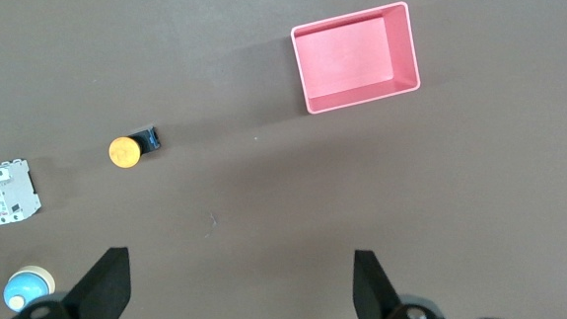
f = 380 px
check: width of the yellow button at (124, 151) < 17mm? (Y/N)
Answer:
N
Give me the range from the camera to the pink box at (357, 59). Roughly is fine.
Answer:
53cm
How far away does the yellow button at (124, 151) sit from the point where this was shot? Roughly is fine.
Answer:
47cm
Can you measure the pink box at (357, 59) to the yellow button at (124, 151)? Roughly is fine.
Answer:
33cm
